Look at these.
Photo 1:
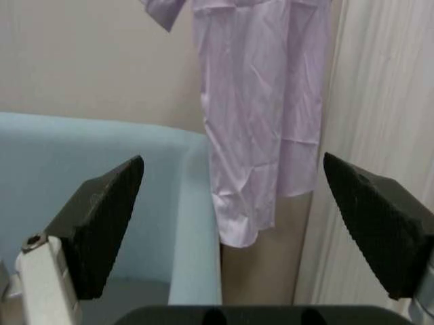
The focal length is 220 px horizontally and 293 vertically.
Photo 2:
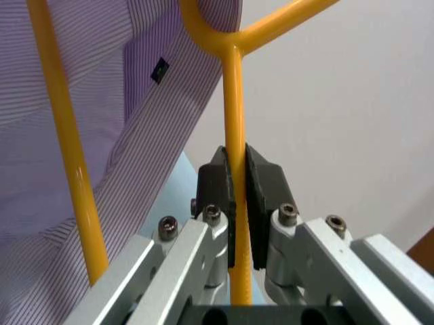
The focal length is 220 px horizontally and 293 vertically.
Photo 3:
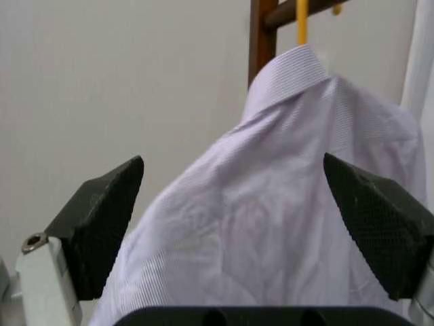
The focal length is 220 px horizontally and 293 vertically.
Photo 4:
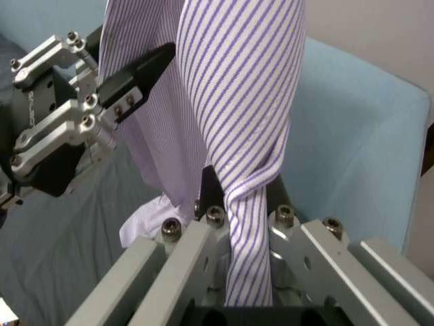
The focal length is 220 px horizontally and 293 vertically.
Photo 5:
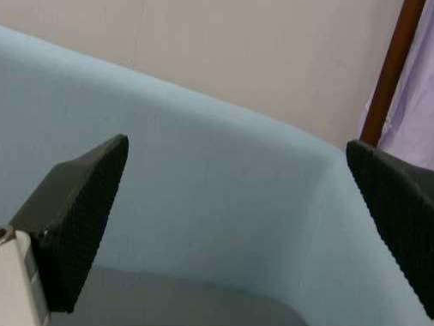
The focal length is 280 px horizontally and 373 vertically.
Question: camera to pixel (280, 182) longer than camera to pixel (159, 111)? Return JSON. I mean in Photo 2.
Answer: {"value": false}

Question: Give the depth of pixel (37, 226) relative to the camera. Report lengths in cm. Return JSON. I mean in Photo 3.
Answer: {"value_cm": 54.3}

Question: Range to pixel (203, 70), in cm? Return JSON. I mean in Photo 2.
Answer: {"value_cm": 14.5}

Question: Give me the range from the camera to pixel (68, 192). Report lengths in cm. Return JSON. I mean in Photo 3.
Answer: {"value_cm": 53.3}

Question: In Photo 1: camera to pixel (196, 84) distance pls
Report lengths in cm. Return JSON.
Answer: {"value_cm": 79.4}

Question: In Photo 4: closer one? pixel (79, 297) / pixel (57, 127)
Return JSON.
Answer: {"value": "pixel (57, 127)"}

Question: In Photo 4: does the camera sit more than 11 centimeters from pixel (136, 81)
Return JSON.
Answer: {"value": true}

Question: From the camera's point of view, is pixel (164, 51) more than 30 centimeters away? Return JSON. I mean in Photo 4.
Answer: {"value": false}

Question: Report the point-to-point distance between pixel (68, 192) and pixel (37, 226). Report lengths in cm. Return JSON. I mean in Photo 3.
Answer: {"value_cm": 10.4}

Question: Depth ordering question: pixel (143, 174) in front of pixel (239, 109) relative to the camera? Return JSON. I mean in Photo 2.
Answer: {"value": false}

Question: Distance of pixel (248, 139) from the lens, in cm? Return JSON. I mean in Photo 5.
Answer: {"value_cm": 39.5}

